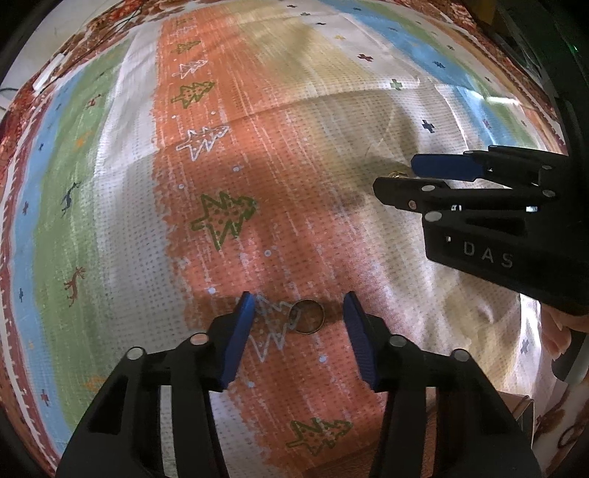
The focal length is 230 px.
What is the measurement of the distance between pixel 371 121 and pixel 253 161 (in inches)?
3.99

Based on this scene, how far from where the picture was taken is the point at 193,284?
0.120 m

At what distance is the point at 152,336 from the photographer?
0.354ft

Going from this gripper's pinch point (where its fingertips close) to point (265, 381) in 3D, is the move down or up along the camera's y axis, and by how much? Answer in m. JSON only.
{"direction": "down", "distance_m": 0.043}

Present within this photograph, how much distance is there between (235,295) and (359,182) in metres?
0.106

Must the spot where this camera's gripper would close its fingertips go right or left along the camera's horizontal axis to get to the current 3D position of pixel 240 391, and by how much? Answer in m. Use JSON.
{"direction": "left", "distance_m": 0.033}

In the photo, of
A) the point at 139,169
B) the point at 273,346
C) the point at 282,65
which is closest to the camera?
the point at 273,346

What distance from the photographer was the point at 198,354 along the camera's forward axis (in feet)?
0.221

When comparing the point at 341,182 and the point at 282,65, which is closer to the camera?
the point at 341,182

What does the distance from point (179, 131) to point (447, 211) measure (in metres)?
0.187

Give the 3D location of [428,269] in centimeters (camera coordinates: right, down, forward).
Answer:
(8.7, 1.8, 13.4)

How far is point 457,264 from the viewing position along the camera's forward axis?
0.066 metres

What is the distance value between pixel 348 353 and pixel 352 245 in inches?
2.52

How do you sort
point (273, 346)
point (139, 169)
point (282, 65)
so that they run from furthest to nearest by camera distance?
1. point (282, 65)
2. point (139, 169)
3. point (273, 346)

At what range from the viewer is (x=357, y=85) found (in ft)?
0.554

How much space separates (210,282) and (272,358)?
0.055m

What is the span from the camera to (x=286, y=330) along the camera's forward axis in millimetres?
118

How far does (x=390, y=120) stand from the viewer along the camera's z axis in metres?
0.161

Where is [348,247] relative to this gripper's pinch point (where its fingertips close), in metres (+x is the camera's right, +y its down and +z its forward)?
(0.030, -0.032, 0.002)

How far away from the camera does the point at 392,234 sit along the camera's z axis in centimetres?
13.7

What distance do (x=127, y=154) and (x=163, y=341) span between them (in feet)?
0.496

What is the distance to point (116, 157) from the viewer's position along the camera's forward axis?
0.138 meters

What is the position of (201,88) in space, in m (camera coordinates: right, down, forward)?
(-0.091, -0.145, 0.161)

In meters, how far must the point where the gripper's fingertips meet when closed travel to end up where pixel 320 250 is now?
0.033

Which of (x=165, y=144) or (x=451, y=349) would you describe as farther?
(x=165, y=144)

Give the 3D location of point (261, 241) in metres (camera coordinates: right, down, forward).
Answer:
(-0.022, -0.001, 0.131)

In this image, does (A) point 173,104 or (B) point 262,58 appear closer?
(A) point 173,104
